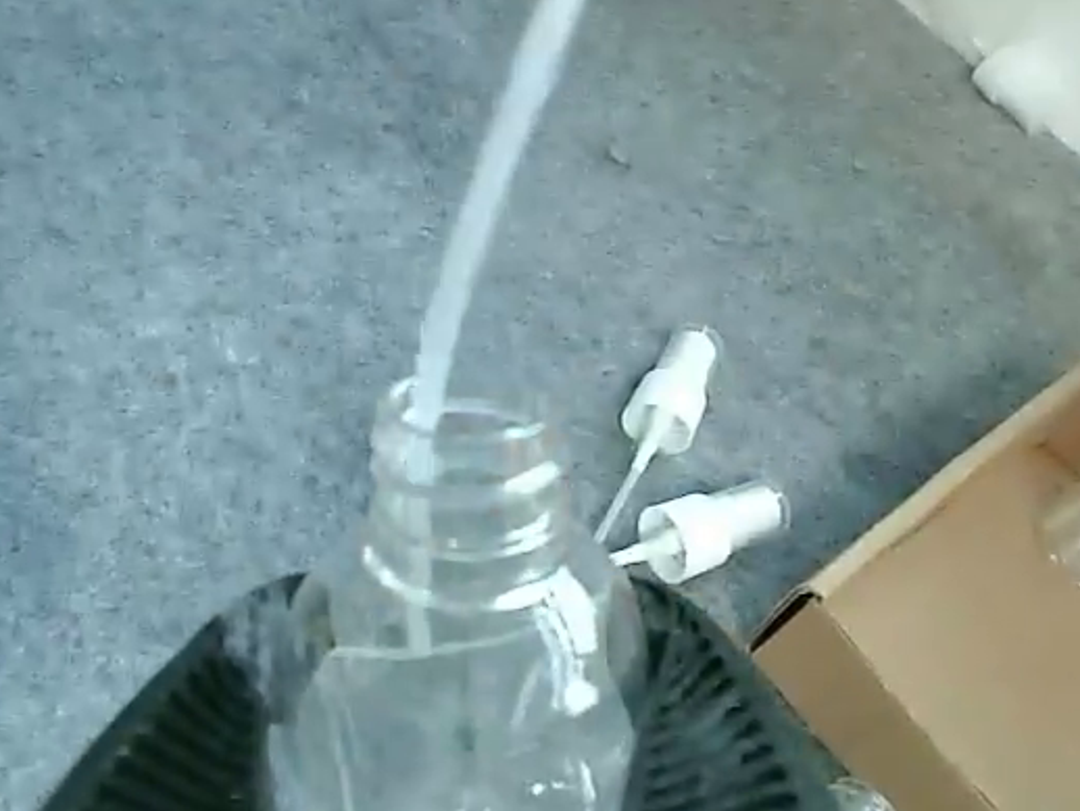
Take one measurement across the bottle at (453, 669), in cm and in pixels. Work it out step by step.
Real size ≈ 3.5 cm
Edges: (322, 647), (630, 700)
Apparent size = √((630 − 322)² + (700 − 647)²) = 313 px
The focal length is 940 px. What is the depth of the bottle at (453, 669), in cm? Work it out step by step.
Distance = focal length × real size / apparent size = 940 × 3.5 / 313 = 10.5 cm
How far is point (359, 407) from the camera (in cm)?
28.9
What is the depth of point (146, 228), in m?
0.315
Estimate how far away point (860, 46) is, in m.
0.454
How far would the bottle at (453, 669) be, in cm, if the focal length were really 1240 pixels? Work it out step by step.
Distance = focal length × real size / apparent size = 1240 × 3.5 / 313 = 13.9 cm
